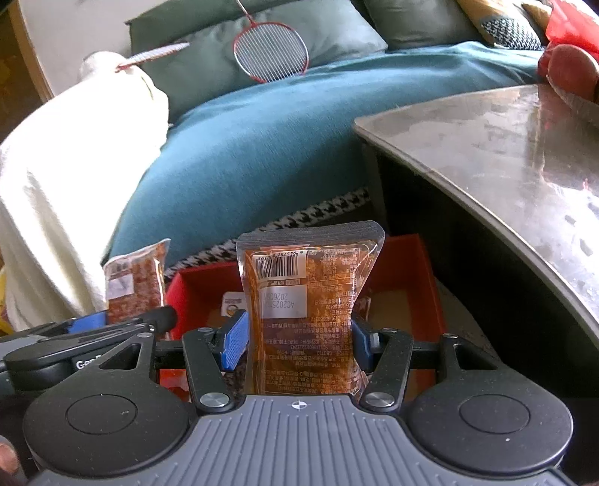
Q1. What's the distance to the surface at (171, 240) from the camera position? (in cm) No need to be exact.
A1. Roughly 31 centimeters

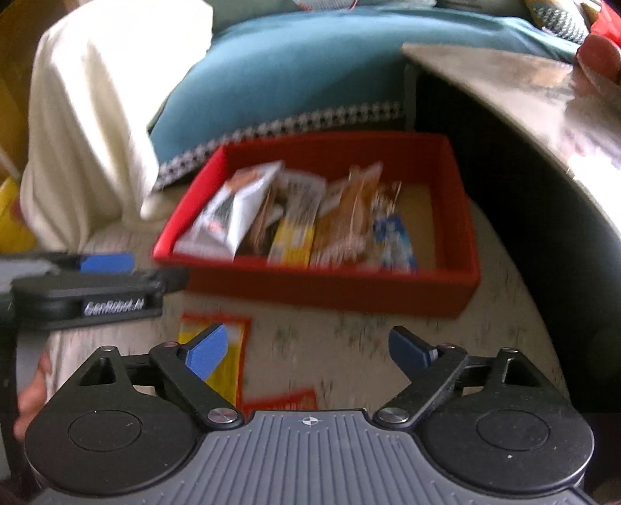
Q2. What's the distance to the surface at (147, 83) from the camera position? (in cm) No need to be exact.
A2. Roughly 30 centimeters

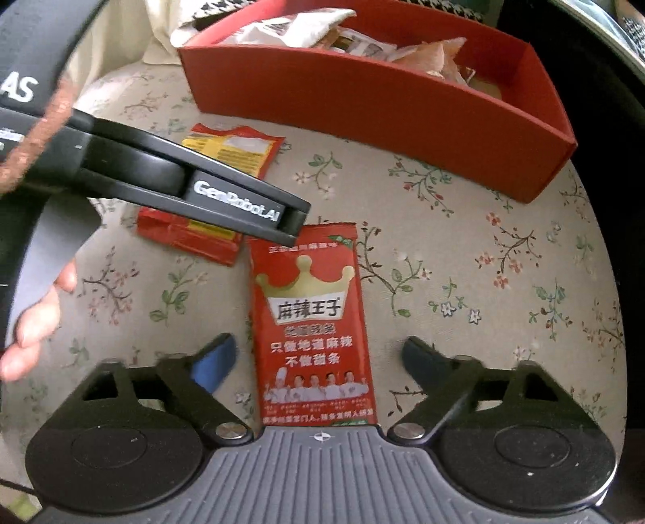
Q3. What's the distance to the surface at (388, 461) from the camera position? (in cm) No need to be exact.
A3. Roughly 5 centimeters

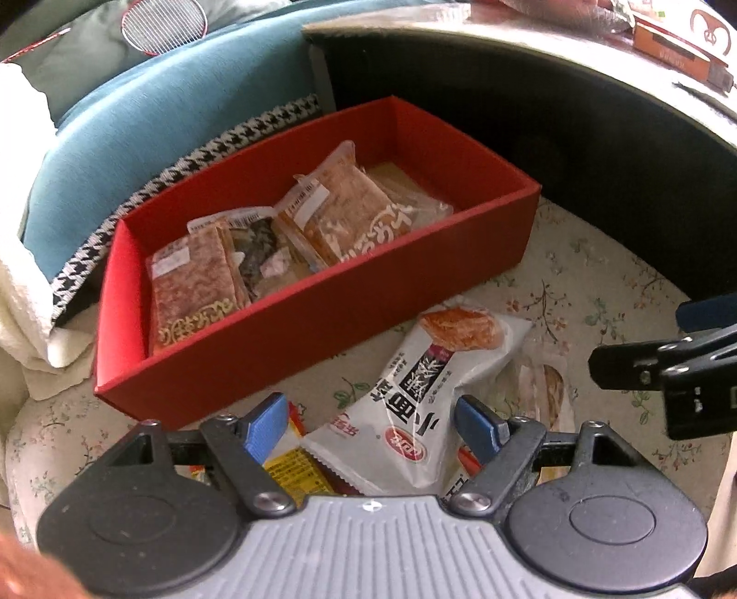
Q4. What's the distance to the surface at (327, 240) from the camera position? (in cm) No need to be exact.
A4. Roughly 22 centimeters

